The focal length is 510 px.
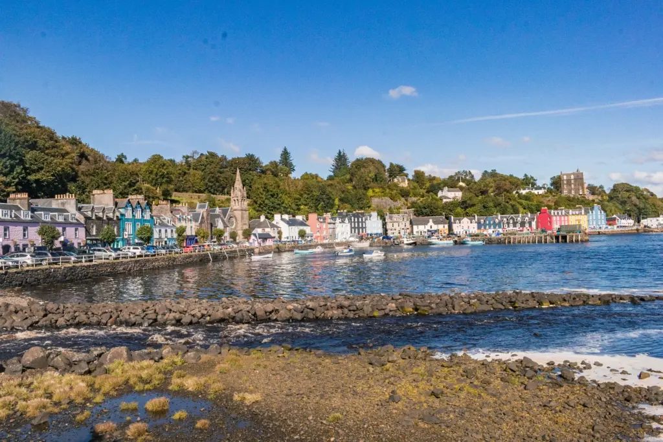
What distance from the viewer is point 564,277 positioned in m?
51.1

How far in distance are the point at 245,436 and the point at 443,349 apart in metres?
11.8

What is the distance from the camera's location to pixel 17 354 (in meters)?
21.8

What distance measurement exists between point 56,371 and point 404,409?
12.3m

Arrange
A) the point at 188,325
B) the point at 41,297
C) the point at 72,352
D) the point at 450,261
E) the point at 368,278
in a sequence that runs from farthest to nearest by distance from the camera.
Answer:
1. the point at 450,261
2. the point at 368,278
3. the point at 41,297
4. the point at 188,325
5. the point at 72,352

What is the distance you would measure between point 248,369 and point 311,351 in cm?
358

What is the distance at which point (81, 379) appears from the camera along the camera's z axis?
16.8 meters

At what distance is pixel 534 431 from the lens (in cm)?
1301

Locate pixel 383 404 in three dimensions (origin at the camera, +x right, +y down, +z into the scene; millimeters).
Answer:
(1513, 5338, 14766)

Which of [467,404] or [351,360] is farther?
[351,360]

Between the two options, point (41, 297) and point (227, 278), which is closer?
point (41, 297)

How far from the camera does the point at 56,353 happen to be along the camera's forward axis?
64.3 ft

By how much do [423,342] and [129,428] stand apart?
14166mm

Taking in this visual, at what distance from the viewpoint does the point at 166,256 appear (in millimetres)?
74938

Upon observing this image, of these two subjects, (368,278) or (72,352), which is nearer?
(72,352)

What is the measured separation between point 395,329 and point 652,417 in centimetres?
1357

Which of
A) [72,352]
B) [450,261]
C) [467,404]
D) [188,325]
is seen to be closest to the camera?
[467,404]

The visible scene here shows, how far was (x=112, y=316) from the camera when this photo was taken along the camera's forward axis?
29469mm

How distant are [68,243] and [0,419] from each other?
2420 inches

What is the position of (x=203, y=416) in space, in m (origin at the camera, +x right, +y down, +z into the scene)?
(-3.57, 5.46, 14.20)

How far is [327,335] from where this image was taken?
25281 mm

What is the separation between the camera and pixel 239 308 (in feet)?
99.8

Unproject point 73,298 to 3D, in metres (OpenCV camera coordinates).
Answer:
(-20.23, 6.04, 39.88)
